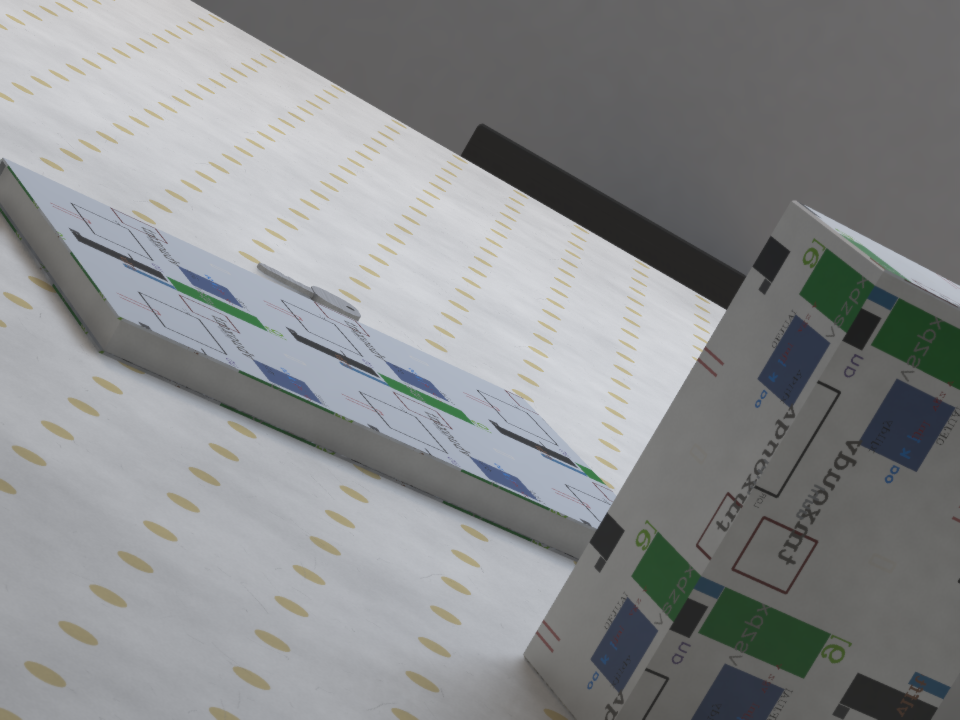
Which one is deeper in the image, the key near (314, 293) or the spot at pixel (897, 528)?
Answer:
key near (314, 293)
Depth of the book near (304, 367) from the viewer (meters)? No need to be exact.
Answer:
1.2
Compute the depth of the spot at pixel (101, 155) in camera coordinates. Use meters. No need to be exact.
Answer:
1.4
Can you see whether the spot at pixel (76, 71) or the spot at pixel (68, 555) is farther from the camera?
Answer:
spot at pixel (76, 71)
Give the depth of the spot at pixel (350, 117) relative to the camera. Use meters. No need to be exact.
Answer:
2.0
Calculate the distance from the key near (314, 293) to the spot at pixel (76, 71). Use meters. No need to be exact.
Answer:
0.3
